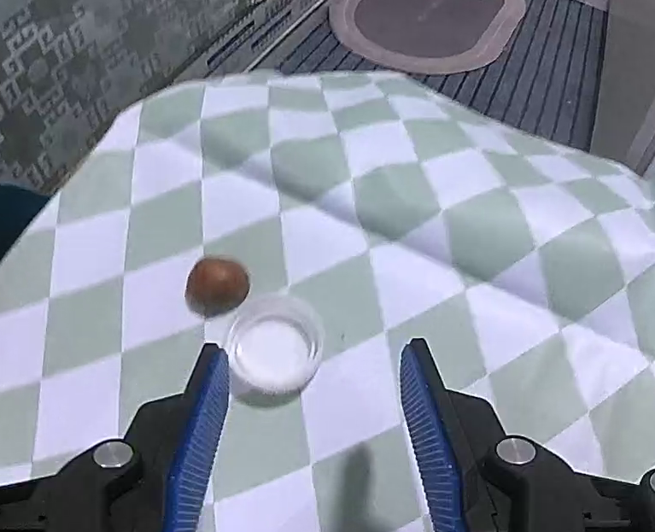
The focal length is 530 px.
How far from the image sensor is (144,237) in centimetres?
18.9

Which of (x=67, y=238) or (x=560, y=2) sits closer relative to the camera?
(x=67, y=238)

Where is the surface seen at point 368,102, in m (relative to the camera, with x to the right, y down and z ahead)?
(0.020, -0.078, 0.243)

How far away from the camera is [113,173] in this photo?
201 millimetres

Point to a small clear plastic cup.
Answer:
[275,347]

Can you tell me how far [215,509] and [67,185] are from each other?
0.450ft

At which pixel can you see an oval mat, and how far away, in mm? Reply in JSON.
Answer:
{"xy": [427, 22], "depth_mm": 1037}

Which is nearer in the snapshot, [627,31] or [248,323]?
[248,323]

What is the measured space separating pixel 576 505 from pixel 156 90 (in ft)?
2.52

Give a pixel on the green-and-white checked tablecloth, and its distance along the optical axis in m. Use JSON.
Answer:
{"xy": [487, 240], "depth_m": 0.177}

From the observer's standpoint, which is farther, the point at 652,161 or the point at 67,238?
the point at 652,161

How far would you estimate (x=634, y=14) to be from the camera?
63.6cm

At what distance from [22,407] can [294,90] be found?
190 mm

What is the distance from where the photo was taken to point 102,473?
72 mm

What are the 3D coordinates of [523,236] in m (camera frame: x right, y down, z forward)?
(0.069, -0.010, 0.175)

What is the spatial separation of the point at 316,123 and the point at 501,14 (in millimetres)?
1075

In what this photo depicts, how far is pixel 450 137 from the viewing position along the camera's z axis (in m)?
0.22

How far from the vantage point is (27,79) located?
0.49m

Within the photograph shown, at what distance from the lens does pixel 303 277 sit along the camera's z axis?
18.1 cm

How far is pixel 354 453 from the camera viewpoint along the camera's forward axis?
0.493 ft

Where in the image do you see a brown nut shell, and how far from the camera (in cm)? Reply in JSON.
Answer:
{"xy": [218, 284], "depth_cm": 17.3}
